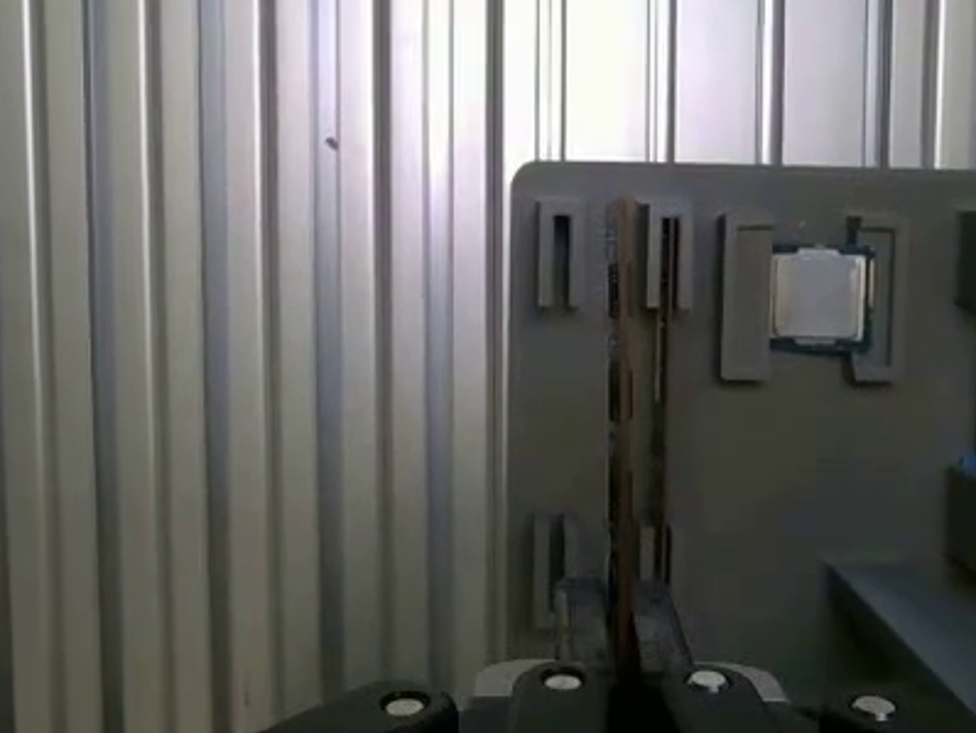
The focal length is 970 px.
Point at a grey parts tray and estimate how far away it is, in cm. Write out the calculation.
Location: (800, 457)
Edge pixels: (788, 687), (799, 170)
Apparent span = sqrt((799 - 788)^2 + (687 - 170)^2) = 517 px
Actual span: about 18.7 cm
Distance = focal length * actual span / apparent span = 970 * 18.7 / 517 = 35.1 cm
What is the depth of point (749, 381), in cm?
34.4
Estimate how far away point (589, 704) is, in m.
0.11
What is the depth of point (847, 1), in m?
0.34
